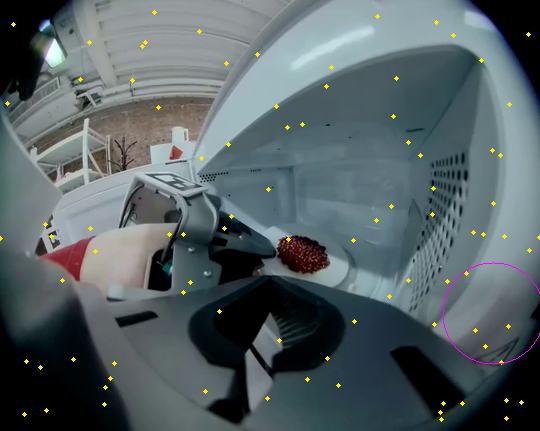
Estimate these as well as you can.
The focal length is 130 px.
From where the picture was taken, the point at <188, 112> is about 1.42 m away.
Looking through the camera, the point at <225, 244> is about 0.13 m away.
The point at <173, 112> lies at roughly 1.30 m from the camera.
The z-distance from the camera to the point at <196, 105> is 1.46 m.
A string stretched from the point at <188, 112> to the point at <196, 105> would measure 0.20 m.
